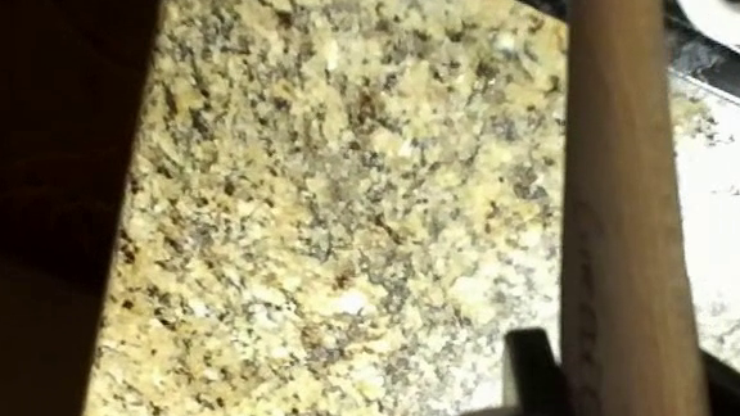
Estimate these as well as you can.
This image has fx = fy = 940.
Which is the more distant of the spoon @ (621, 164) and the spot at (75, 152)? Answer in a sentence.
The spot at (75, 152) is more distant.
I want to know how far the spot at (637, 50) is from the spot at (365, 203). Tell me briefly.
Around 12.5 inches.
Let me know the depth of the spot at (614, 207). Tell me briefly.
About 5.7 inches.
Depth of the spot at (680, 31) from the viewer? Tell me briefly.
12.5 inches.
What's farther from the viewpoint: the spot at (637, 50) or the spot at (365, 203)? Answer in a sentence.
My answer is the spot at (365, 203).
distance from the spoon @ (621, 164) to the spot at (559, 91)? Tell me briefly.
10.5 inches
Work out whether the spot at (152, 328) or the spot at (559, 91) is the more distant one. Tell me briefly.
Looks like the spot at (152, 328).
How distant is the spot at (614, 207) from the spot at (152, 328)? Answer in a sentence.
It's about 17.7 inches.
